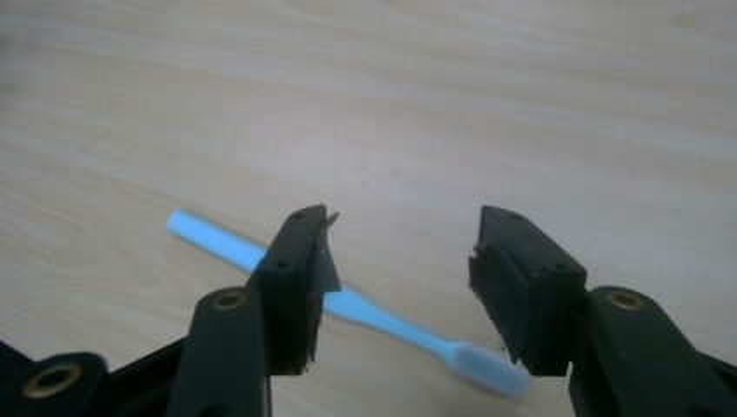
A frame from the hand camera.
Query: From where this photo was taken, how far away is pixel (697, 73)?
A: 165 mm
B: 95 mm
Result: A
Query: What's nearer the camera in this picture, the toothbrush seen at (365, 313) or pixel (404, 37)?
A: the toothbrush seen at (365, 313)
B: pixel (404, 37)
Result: A
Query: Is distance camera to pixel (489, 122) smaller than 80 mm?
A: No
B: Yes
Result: A
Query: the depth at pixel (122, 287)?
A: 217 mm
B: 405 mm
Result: A
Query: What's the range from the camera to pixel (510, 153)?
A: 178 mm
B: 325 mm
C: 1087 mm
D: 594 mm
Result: A
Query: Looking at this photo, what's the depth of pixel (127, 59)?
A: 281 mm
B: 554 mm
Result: A
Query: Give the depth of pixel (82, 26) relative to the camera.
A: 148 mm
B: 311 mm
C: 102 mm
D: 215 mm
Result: B
